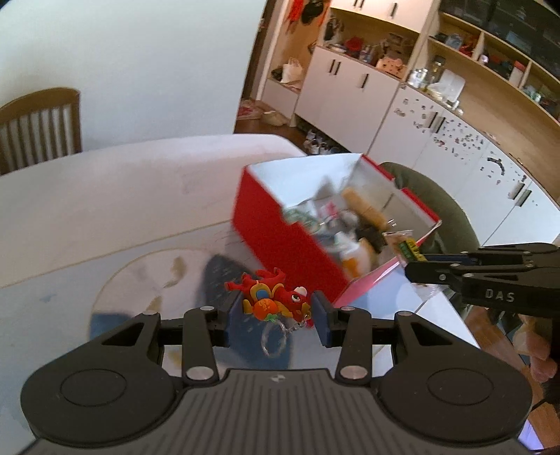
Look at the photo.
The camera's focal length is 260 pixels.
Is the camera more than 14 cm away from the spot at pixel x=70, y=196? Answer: yes
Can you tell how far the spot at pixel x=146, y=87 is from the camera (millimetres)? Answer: roughly 909 mm
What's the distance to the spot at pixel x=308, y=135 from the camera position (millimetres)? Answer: roughly 2434 mm
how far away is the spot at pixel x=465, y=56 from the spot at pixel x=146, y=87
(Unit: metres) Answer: roughly 1.97 m
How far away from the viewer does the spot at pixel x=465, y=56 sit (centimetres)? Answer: roughly 114 cm
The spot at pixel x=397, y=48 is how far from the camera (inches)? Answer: roughly 67 in
